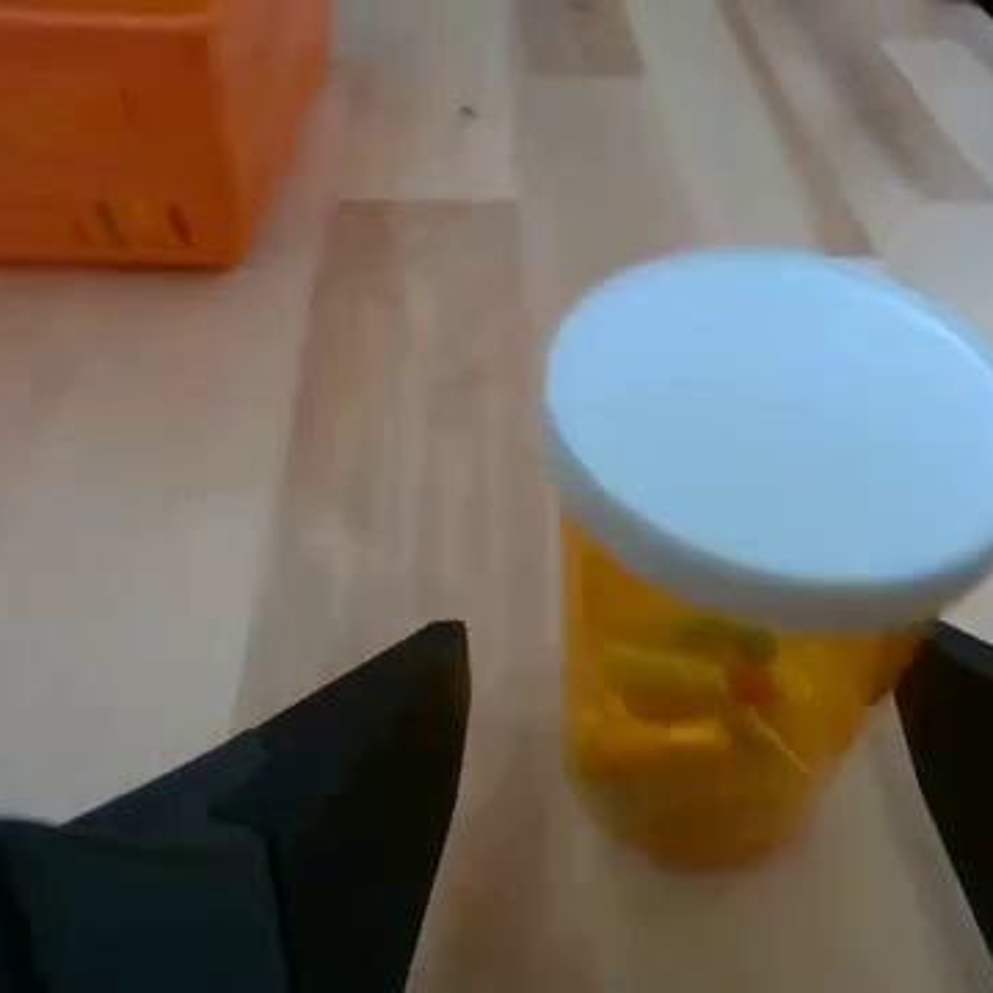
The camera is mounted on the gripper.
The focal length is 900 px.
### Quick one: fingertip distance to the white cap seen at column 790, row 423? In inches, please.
1.8 inches

